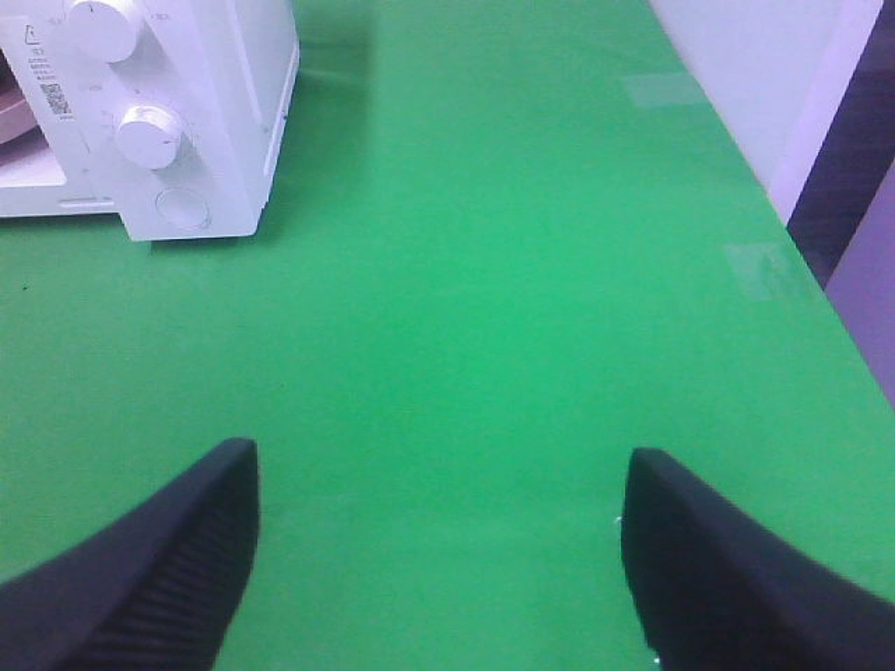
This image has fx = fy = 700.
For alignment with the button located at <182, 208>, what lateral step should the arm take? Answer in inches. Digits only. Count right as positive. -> -7.0
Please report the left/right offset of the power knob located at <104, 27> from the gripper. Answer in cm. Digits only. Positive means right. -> -18.1
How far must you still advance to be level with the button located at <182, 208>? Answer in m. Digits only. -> 0.389
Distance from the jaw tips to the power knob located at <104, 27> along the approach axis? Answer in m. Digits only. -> 0.318
